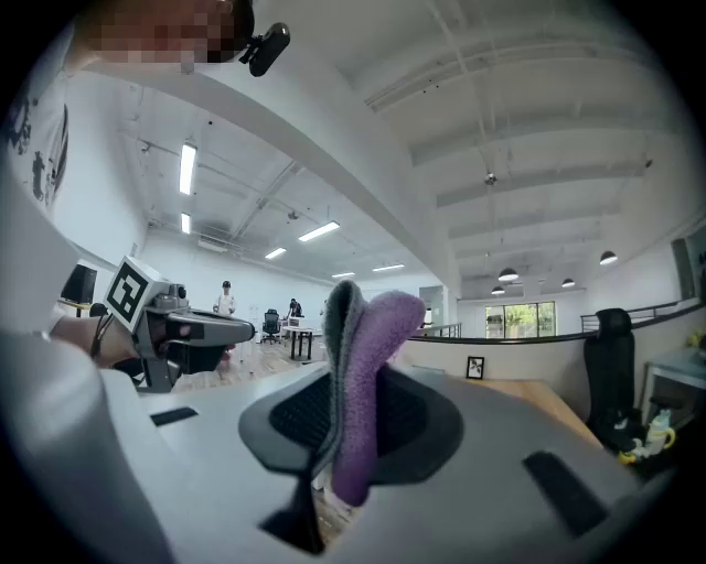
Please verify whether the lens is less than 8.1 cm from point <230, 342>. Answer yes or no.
No

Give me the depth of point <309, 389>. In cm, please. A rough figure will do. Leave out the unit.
7

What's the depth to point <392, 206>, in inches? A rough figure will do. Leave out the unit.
63

